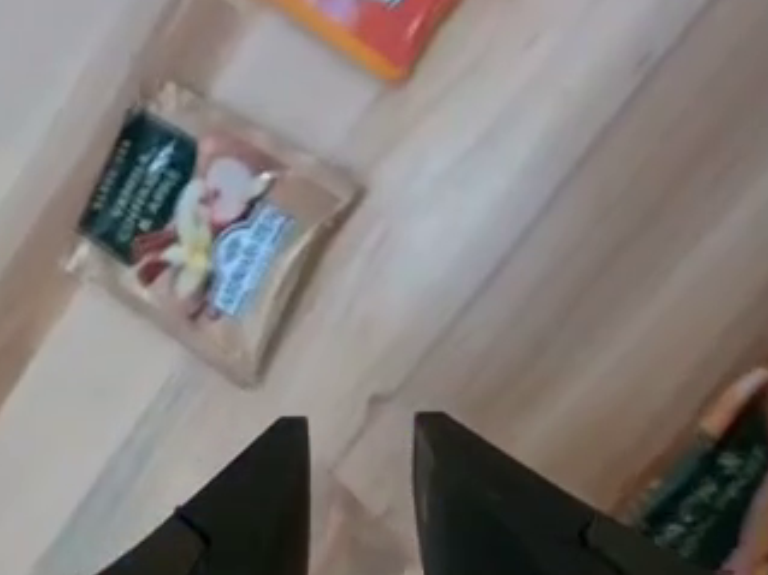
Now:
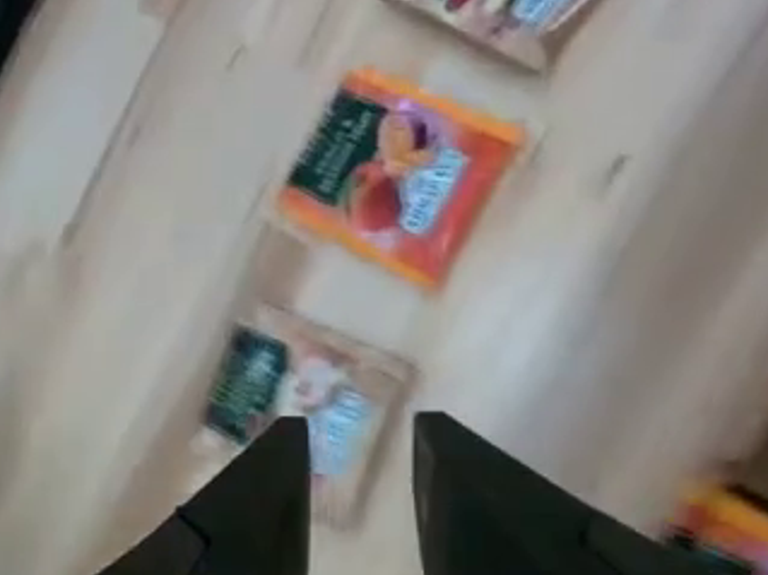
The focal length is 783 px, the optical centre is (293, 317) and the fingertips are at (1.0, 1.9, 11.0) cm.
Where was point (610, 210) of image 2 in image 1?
out of view
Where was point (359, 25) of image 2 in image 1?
out of view
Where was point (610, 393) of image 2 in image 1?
[611, 237]
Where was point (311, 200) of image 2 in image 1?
out of view
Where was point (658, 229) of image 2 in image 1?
[717, 21]
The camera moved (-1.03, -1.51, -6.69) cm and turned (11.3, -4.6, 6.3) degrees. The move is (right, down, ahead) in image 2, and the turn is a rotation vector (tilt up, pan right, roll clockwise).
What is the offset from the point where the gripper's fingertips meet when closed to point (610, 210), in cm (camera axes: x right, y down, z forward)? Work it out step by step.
In image 1: out of view, so can't triangulate
Depth by eye ≈ 25.2 cm
Right of the camera = (x - centre x) * depth / focal length = (610 - 293) * 25.2 / 783 = 10.2 cm
Down from the camera = (y - centre y) * depth / focal length = (210 - 317) * 25.2 / 783 = -3.4 cm
Offset = (right, down, depth) - fingertips = (10.2, -3.4, 25.2) - (1.0, 1.9, 11.0) = (9.2, -5.3, 14.2) cm
Between the fingers? no
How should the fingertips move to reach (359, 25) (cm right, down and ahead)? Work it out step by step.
In image 1: out of view, so can't triangulate
Depth by eye ≈ 30.7 cm
Right of the camera = (x - centre x) * depth / focal length = (359 - 293) * 30.7 / 783 = 2.6 cm
Down from the camera = (y - centre y) * depth / focal length = (25 - 317) * 30.7 / 783 = -11.4 cm
Offset = (right, down, depth) - fingertips = (2.6, -11.4, 30.7) - (1.0, 1.9, 11.0) = (1.6, -13.3, 19.7) cm
Between the fingers? no
